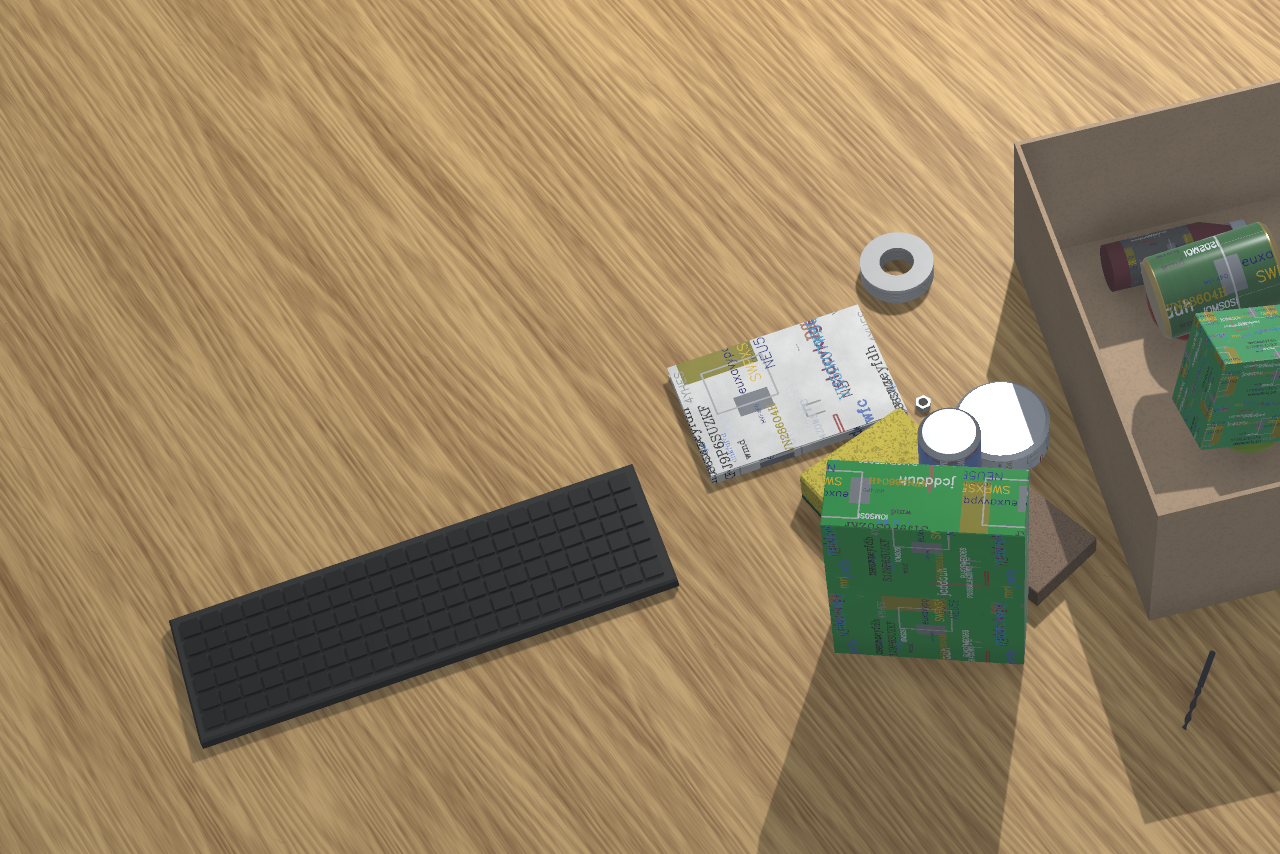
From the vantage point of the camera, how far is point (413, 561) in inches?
92.85

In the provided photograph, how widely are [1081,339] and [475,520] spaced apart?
21.91 inches

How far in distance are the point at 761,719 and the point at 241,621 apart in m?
0.468

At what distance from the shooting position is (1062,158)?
2.367m

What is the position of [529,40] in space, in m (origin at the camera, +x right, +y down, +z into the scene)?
(-0.112, -0.392, 2.703)

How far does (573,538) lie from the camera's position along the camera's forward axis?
7.708ft

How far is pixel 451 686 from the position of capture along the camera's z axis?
230.1 centimetres

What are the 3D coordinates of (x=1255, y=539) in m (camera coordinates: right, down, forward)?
(0.504, 0.092, 2.181)

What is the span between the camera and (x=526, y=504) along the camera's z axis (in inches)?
93.64

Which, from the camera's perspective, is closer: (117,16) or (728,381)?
(728,381)

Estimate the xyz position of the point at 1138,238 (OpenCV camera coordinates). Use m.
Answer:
(0.453, -0.171, 2.423)

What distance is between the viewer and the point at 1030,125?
8.422 ft

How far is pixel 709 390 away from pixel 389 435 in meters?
0.298

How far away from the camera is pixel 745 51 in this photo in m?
2.661

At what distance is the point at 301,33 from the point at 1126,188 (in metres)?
0.874

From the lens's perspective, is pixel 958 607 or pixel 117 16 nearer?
pixel 958 607

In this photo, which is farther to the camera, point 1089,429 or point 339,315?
point 339,315

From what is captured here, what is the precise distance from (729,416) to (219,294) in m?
0.525

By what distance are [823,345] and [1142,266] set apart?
304 mm

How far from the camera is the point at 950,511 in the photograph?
209.5 cm

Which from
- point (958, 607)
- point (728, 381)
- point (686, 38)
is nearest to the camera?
point (958, 607)

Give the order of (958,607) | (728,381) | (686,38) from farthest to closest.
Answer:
1. (686,38)
2. (728,381)
3. (958,607)

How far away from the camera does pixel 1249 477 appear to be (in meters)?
2.320
